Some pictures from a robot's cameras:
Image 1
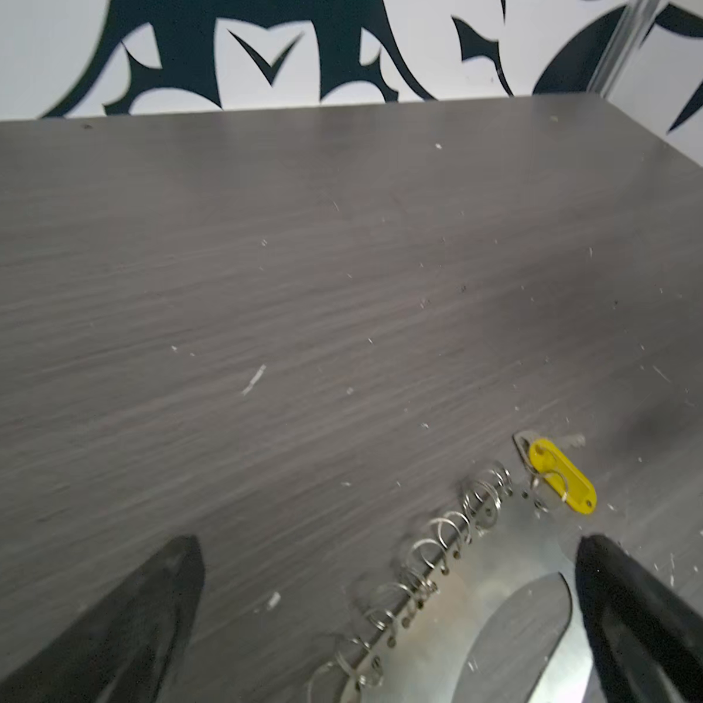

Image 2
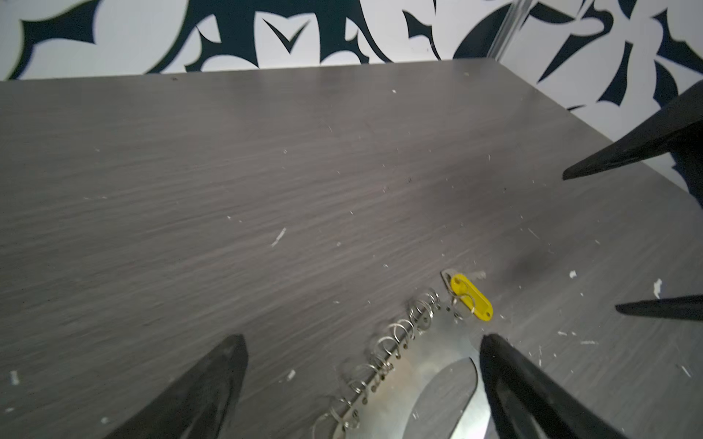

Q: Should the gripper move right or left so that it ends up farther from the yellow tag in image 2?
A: left
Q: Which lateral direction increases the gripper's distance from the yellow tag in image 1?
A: left
